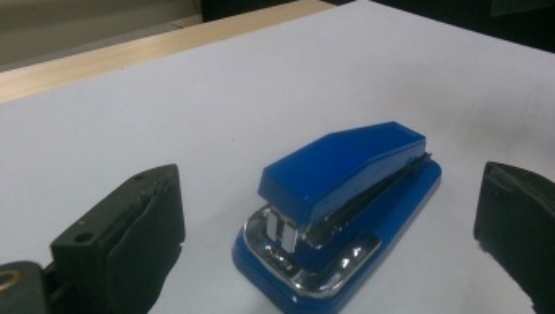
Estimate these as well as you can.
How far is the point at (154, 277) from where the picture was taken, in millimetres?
About 78 mm.
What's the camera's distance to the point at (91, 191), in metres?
About 0.192 m.
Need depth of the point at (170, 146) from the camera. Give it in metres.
About 0.227 m.
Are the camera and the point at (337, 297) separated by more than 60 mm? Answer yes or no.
Yes.
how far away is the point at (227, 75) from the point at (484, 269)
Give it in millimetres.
About 240 mm.
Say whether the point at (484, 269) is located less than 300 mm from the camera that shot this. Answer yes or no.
Yes.
